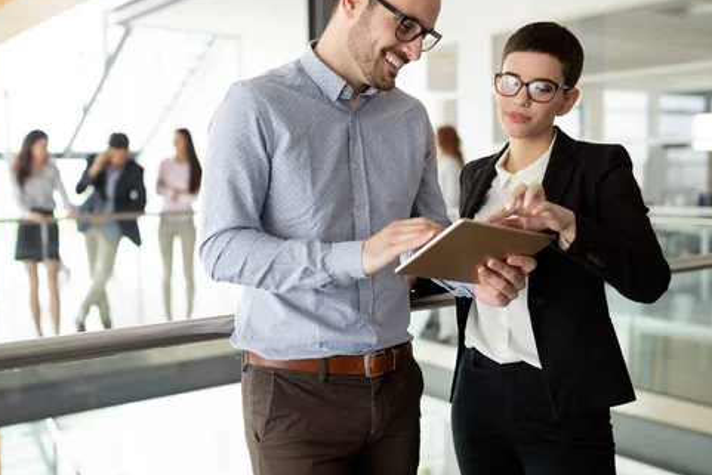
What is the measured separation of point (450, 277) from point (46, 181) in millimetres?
6184

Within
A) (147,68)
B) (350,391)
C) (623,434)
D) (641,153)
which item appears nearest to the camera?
(350,391)

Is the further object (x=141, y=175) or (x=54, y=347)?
(x=141, y=175)

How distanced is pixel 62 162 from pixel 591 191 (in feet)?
26.0

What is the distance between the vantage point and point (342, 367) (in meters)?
1.39

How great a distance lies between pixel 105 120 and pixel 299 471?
1128 centimetres

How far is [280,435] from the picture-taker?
1.36 metres

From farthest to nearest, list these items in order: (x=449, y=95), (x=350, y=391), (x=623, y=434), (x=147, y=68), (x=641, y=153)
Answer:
1. (x=147, y=68)
2. (x=449, y=95)
3. (x=641, y=153)
4. (x=623, y=434)
5. (x=350, y=391)

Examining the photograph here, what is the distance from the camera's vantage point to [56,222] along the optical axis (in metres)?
6.83

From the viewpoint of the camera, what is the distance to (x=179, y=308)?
279 inches

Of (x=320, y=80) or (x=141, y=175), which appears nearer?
(x=320, y=80)

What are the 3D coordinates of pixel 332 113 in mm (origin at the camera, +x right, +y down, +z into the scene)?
(-44, -229, 1435)

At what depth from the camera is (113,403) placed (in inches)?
59.1

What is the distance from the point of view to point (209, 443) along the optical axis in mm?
1698

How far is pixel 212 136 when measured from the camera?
134 cm

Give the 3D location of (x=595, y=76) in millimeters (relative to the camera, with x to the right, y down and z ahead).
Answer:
(2242, -1510, 7380)

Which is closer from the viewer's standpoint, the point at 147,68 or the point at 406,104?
the point at 406,104

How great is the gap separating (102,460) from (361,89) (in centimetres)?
89

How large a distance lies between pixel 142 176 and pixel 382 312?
617cm

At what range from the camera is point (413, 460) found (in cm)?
152

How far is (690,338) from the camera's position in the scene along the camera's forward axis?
5.00m

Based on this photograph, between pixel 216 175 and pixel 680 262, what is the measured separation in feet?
5.36

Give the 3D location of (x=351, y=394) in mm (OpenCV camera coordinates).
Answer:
(-8, 278, 1391)
